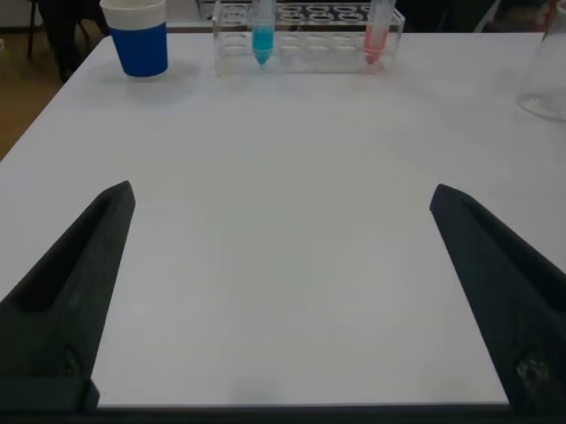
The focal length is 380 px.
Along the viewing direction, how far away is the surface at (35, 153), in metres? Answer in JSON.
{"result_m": 0.361}
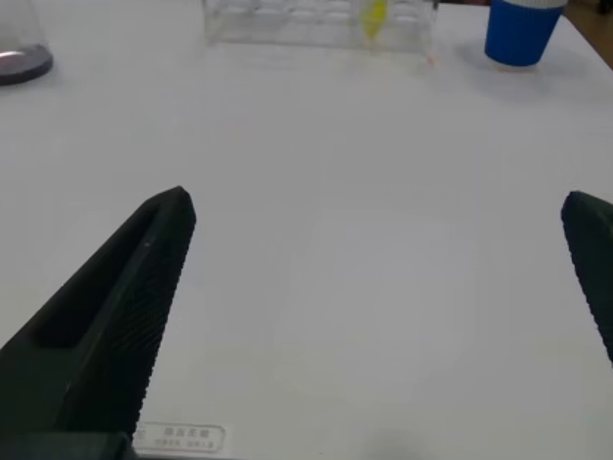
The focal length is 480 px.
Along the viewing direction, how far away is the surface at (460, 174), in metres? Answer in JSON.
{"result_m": 0.355}
